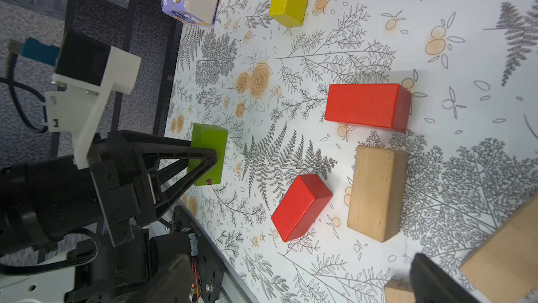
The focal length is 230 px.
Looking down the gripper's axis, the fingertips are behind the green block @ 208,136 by 0.153m.
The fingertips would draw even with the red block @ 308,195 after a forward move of 0.095m.
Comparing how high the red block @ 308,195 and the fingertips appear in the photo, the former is higher.
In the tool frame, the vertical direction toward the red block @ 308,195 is down.
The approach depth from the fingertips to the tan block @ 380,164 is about 0.072m.
